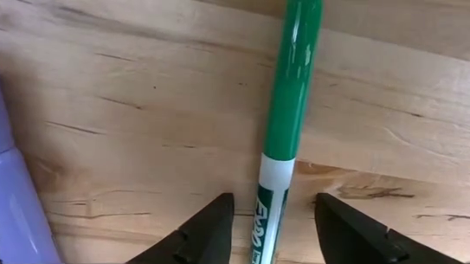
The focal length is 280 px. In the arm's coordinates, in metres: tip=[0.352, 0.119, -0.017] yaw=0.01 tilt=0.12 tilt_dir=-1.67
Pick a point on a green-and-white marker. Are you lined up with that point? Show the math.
Green-and-white marker: pixel (273, 164)
Where the gripper would land: (278, 203)
Offset right in the picture ≈ -0.003 m
Offset up in the picture ≈ 0.024 m
Picture right, in the arm's axes = (cos(yaw), sin(yaw)) = (cos(0.01), sin(0.01)) = (1.000, 0.010)
Picture up, in the arm's axes = (-sin(yaw), cos(yaw)) = (-0.010, 1.000)
Move = offset right * picture right + offset up * picture up = -0.003 * (1.000, 0.010) + 0.024 * (-0.010, 1.000) = (-0.003, 0.024) m
Target = tip + move = (0.352, 0.119) + (-0.003, 0.024) = (0.349, 0.143) m
Distance to move = sqrt((-0.003)^2 + 0.024^2) = 0.024 m
Lined up (within 0.02 m)? 0.024 >= 0.02, so no
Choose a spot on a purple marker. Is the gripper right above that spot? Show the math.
Purple marker: pixel (3, 173)
Where the gripper would land: (278, 203)
Offset right in the picture ≈ -0.089 m
Offset up in the picture ≈ 0.021 m
Picture right, in the arm's axes = (cos(yaw), sin(yaw)) = (cos(0.01), sin(0.01)) = (1.000, 0.010)
Picture up, in the arm's axes = (-sin(yaw), cos(yaw)) = (-0.010, 1.000)
Move = offset right * picture right + offset up * picture up = -0.089 * (1.000, 0.010) + 0.021 * (-0.010, 1.000) = (-0.089, 0.020) m
Target = tip + move = (0.352, 0.119) + (-0.089, 0.020) = (0.263, 0.139) m
Distance to move = sqrt((-0.089)^2 + 0.020^2) = 0.091 m
Lined up (within 0.02 m)? 0.091 >= 0.02, so no
